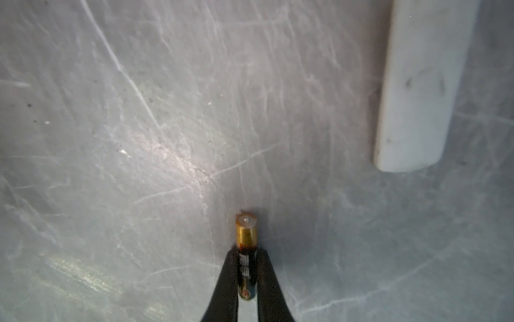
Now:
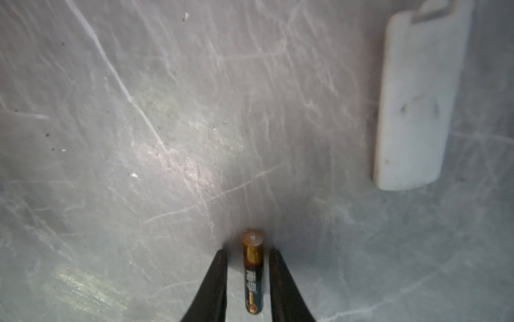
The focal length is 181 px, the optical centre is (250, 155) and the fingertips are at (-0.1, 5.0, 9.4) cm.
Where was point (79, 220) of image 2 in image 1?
[64, 199]
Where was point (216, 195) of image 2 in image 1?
[210, 175]
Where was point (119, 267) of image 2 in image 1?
[107, 250]
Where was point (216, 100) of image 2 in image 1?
[212, 71]
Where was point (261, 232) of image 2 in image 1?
[255, 215]
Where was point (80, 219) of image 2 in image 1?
[65, 199]
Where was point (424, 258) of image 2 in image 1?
[421, 244]
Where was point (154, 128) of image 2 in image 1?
[145, 101]
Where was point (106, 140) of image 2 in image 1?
[94, 112]
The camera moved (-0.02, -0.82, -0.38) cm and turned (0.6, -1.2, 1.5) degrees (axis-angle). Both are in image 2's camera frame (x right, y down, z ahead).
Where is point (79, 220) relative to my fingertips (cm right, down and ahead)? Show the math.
Match in image 1: (64, 199)
Lens distortion: small, but non-square pixels can throw off triangulation
Depth ~ 9.9 cm
Right of the camera ~ -9.5 cm
Down from the camera ~ 3.3 cm
Offset = (right, down, depth) - fingertips = (-9.5, 3.3, 9.9) - (-0.1, 5.0, 9.4) = (-9.4, -1.7, 0.5) cm
Between the fingers? no
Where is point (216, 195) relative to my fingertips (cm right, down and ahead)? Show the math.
Match in image 1: (210, 175)
Lens distortion: small
With the camera's turn undone = (210, 175) rotated by (-0.6, 1.2, -1.5) degrees = (214, 178)
Parallax in y = 178 - 195 = -17 px
Pixels from centre = 178 - 155 = 23 px
Depth = (focal length * move down - pixels from centre * move ahead) / parallax = (181 * (-0.82) - 23 * (-0.38)) / (-17) = (-148.42 - (-8.74)) / (-17) = -139.68 / (-17) = 8.2 cm
Right of the camera = (x - centre x) * depth / focal length = (216 - 250) * 8.2 / 181 = -1.5 cm
Down from the camera = (y - centre y) * depth / focal length = (195 - 155) * 8.2 / 181 = 1.8 cm
Offset = (right, down, depth) - fingertips = (-1.5, 1.8, 8.2) - (-0.1, 5.0, 9.4) = (-1.4, -3.2, -1.2) cm
Between the fingers? no
